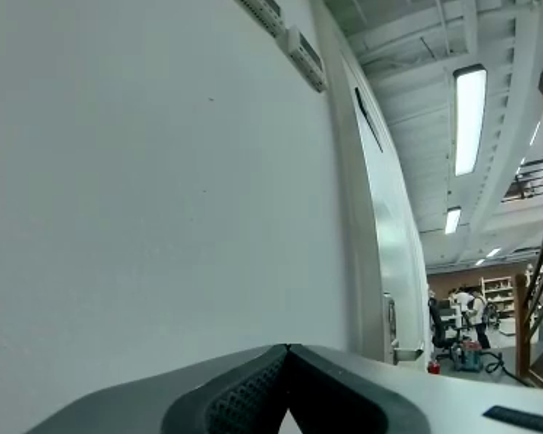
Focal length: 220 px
Find the difference in distance from the camera, pixel (415, 77) versus pixel (332, 225).
a: 21 in
b: 41 in
Answer:
b
Find the difference in distance from the camera, pixel (323, 163) versus pixel (203, 192).
a: 4 in
b: 6 in
Answer:
b
Find the difference in distance from the camera, pixel (488, 264) versus pixel (125, 102).
a: 32 in
b: 142 in
c: 67 in
Answer:
b
how far between pixel (332, 225) and pixel (415, 77)
a: 69 in
b: 35 in
c: 18 in
Answer:
a
For this image, determine the depth of pixel (238, 326).
a: 10 in
b: 7 in
c: 4 in
d: 15 in
Answer:
c
dist pixel (488, 264) to pixel (203, 192)?
a: 247 in
b: 141 in
Answer:
a
